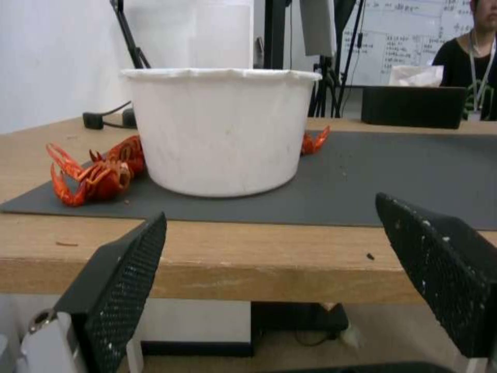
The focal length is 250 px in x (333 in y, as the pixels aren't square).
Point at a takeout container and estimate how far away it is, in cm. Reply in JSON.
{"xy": [221, 130], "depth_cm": 22.2}
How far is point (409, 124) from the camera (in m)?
0.671
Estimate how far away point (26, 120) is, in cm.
80.4
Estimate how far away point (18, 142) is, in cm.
45.1
